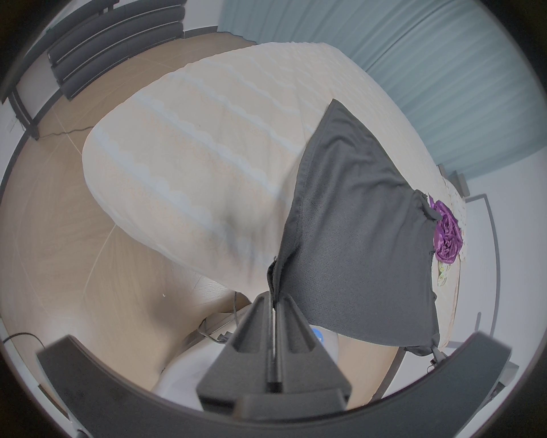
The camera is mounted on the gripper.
Operator: how far is the spot at pixel (176, 145) from the spot at pixel (238, 125) in real life
Robot: roughly 86 millimeters
Operator: Camera-wise, the spot at pixel (347, 252) or the spot at pixel (182, 152), which is closer?
Robot: The spot at pixel (182, 152), it seems.
Operator: For this image, determine the depth of the spot at pixel (238, 251).
Robot: It's about 153 millimeters away.
Operator: Answer this for the image: the spot at pixel (238, 125) closer to the camera than the spot at pixel (176, 145)? (yes/no)
Robot: no
Operator: Quick check: how far is the spot at pixel (201, 241) from the spot at pixel (347, 252)?
Robot: They're about 180 millimeters apart.
Operator: Depth-wise, the spot at pixel (226, 120) or the spot at pixel (201, 241): which comes first?
Robot: The spot at pixel (201, 241) is closer.
Operator: How far apart, point to point, are the spot at pixel (182, 152) and the spot at pixel (226, 120)?
Robot: Roughly 78 millimeters in a straight line.
